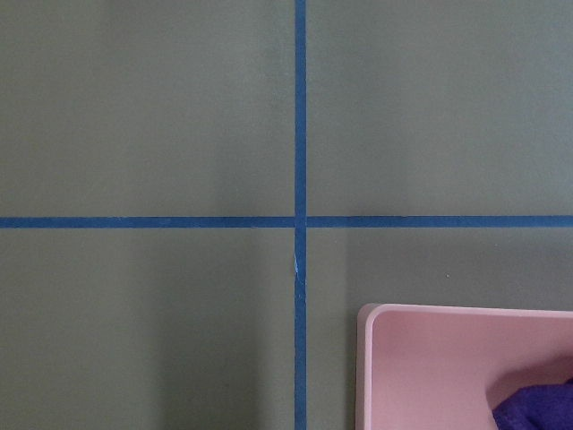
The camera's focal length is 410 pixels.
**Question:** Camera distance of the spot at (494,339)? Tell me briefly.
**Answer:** Close to 0.349 m.

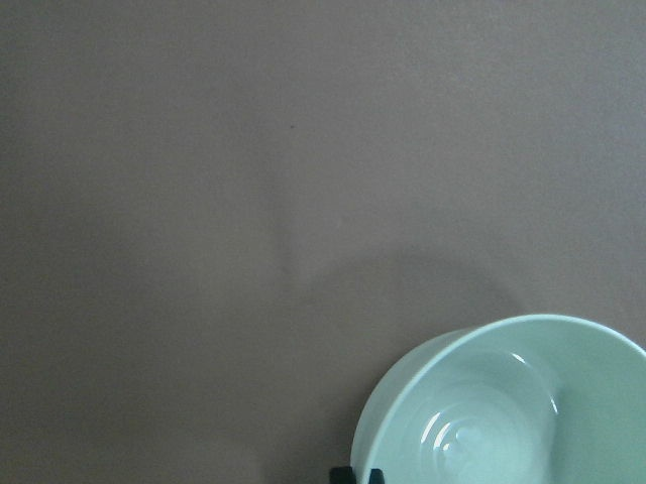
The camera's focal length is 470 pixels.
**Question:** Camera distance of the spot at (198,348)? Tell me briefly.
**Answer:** Close to 0.175 m.

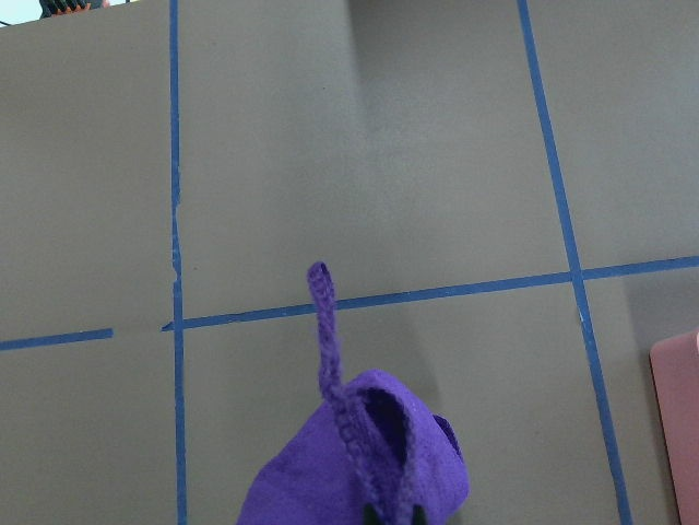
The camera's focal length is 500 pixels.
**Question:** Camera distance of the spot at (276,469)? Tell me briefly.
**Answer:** Close to 0.243 m.

